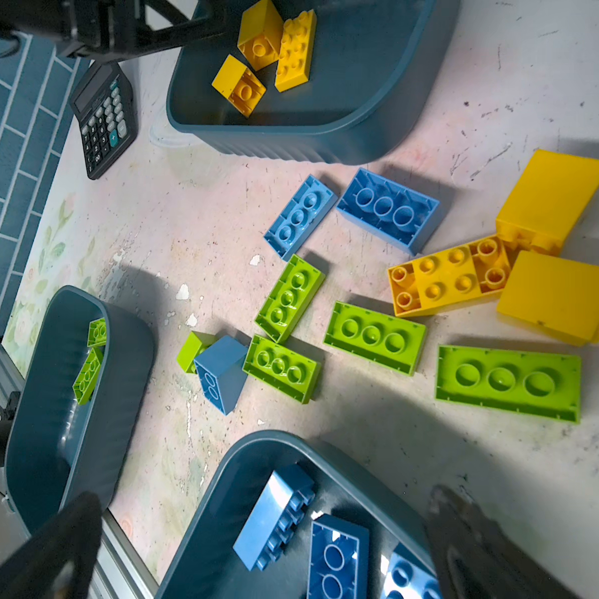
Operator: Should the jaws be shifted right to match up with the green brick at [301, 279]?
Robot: yes
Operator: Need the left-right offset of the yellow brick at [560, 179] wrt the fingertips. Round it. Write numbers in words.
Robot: right fifteen centimetres
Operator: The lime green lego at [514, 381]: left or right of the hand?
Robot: right
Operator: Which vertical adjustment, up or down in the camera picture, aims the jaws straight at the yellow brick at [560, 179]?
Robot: up
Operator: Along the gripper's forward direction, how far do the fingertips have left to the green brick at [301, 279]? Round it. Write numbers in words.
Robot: nineteen centimetres
